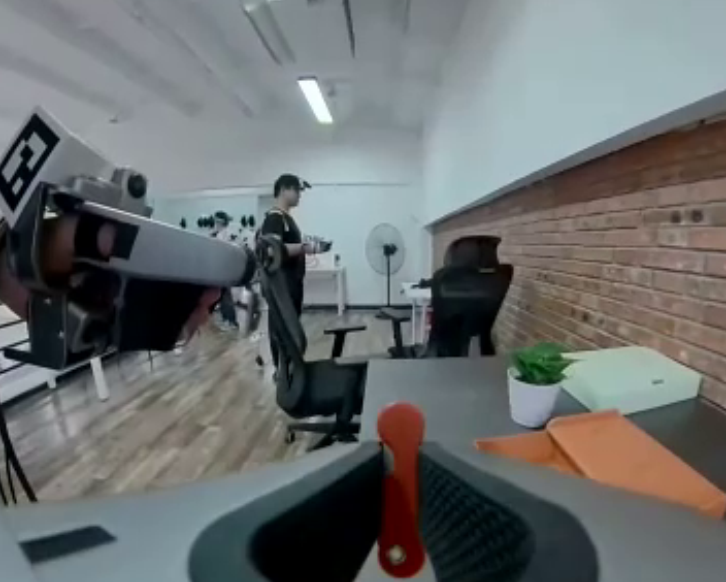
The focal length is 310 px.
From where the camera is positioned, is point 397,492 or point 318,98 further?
point 318,98

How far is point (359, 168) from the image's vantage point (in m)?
5.018

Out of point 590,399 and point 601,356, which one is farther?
point 601,356

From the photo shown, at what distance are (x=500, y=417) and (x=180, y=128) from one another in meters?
6.528

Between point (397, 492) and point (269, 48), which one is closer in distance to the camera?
point (397, 492)

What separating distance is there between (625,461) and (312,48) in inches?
156.45

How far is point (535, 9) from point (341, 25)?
2207mm

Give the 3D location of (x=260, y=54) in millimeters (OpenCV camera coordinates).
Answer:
(-1264, -2775, 3104)

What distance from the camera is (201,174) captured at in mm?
5101

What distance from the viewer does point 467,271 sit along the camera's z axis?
1454mm

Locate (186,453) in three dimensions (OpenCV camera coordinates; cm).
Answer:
(-103.6, 93.3, 159.1)

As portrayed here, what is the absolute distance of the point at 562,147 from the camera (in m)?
0.954

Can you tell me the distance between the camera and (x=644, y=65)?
1.619ft

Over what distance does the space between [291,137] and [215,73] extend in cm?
186.0

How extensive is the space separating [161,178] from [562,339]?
251.65 inches

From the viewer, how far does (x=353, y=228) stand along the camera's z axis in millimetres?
5127

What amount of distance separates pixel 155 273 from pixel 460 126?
2883 mm

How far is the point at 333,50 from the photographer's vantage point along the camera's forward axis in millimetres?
2910

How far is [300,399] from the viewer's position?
134.0cm

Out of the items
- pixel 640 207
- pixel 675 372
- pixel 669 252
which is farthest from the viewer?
pixel 640 207

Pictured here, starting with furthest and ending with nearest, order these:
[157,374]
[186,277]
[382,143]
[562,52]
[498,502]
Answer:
[382,143], [157,374], [562,52], [186,277], [498,502]

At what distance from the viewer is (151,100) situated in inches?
156.10

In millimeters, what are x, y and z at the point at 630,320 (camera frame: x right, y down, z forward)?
(857, 101, 795)
